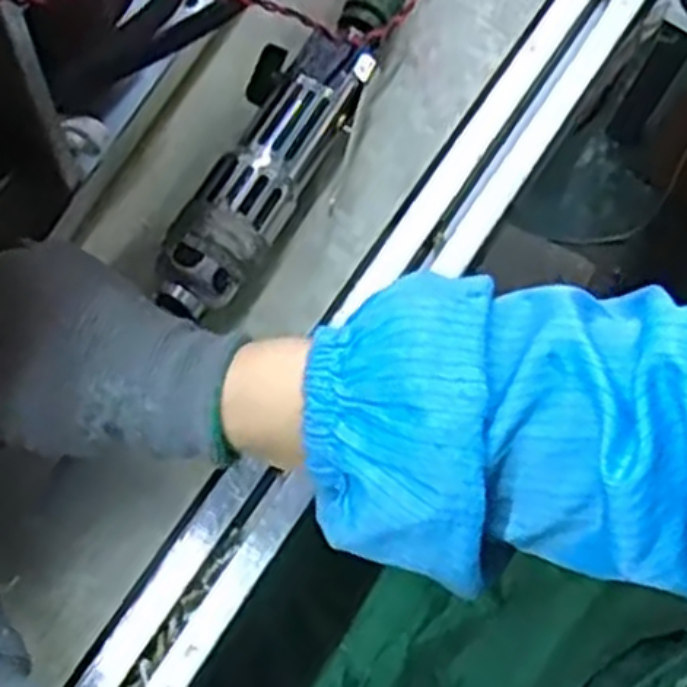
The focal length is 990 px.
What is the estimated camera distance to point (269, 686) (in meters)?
0.586

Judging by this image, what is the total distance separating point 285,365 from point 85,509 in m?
0.132

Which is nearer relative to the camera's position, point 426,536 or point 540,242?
point 426,536

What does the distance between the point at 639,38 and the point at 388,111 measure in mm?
160

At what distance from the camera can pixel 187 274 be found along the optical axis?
1.417 ft

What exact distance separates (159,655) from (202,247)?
0.586 feet

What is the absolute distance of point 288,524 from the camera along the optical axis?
17.24 inches

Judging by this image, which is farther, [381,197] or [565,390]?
[381,197]

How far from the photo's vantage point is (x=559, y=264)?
3.800 ft

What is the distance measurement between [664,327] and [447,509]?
0.292 feet

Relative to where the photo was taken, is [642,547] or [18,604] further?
[18,604]

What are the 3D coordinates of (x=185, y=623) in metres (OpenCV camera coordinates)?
(-0.070, 0.124, 0.431)

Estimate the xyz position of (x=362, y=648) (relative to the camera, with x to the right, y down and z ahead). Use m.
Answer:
(0.011, 0.179, 0.572)

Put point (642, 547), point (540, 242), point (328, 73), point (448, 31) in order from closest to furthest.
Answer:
1. point (642, 547)
2. point (328, 73)
3. point (448, 31)
4. point (540, 242)

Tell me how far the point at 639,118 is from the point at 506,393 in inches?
40.47

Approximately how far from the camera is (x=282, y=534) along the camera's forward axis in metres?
0.436

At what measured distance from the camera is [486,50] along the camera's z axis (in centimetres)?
51.6

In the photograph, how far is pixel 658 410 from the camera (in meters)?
0.314

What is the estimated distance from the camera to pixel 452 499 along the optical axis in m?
0.319

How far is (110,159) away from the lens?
45.9 centimetres

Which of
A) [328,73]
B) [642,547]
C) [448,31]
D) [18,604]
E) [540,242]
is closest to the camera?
[642,547]

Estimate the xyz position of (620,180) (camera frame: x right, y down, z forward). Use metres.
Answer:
(0.364, -0.214, 1.320)

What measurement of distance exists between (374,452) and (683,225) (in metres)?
1.158
